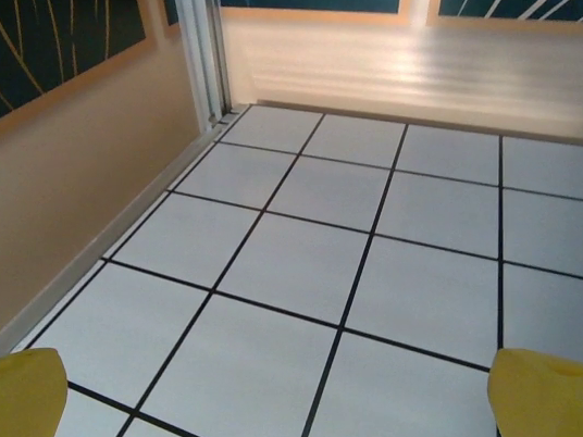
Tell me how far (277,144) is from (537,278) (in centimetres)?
28.4

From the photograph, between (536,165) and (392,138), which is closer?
(536,165)

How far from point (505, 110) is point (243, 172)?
0.300 m

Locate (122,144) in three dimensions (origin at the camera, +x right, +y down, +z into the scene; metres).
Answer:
(-0.179, -0.079, 0.444)

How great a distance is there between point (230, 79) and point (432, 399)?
468 millimetres

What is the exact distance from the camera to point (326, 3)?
0.482m

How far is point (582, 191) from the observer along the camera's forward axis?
0.400 m

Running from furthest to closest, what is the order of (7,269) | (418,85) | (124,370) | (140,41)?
(418,85) > (140,41) > (7,269) > (124,370)

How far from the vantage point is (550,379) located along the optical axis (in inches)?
3.09

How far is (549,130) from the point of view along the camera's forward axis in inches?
19.06

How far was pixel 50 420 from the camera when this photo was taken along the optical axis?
8.7 cm

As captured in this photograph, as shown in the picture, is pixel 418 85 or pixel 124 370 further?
pixel 418 85

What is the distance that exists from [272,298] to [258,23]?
1.188 ft

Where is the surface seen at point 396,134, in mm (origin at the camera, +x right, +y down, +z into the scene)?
(117, -95, 488)

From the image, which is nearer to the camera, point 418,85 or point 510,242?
point 510,242

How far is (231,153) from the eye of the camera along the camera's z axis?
18.63 inches

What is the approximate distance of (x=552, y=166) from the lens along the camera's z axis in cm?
43.1

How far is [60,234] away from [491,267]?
0.365m

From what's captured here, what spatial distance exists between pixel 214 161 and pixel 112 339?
0.229 meters

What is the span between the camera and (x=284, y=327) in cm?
29.6

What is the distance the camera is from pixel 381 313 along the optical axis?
0.996 feet

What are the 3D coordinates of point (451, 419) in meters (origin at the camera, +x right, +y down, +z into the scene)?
(0.090, 0.113, 0.247)

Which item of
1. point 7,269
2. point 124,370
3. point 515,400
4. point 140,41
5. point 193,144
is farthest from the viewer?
point 193,144
